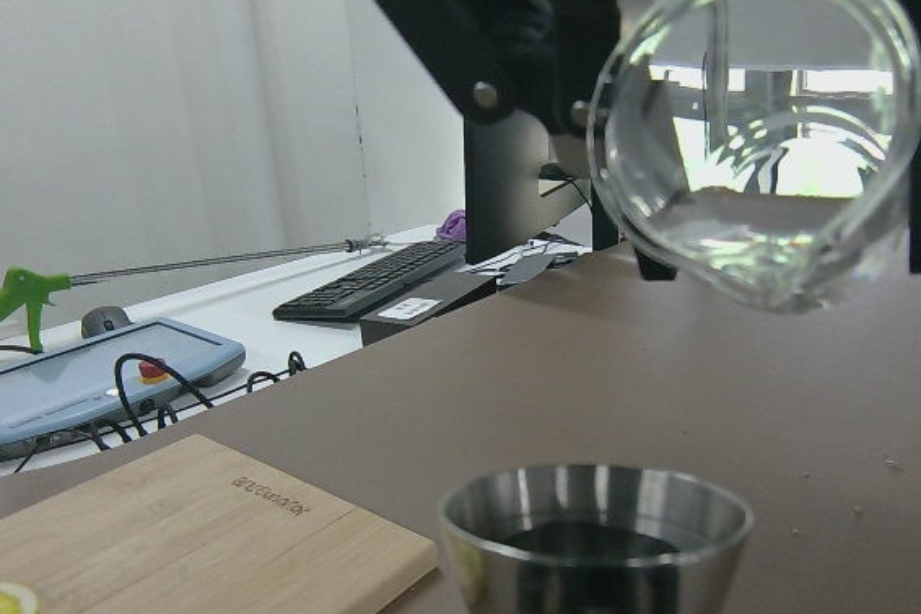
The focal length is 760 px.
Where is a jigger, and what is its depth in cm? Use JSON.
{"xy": [594, 570], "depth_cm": 10.0}
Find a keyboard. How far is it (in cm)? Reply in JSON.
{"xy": [349, 297], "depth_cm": 116.7}
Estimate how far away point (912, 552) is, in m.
0.43
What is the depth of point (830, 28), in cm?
10.8
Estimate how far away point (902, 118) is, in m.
0.11
